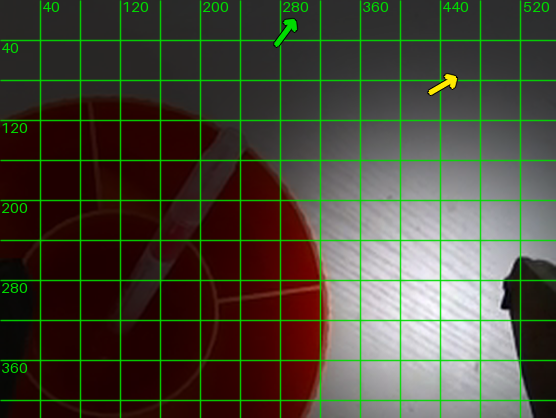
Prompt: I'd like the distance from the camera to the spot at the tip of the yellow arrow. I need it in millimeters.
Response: 416 millimeters.

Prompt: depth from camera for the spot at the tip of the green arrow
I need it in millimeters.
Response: 399 millimeters.

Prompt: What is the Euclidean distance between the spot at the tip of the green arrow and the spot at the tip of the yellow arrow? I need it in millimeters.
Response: 90 millimeters.

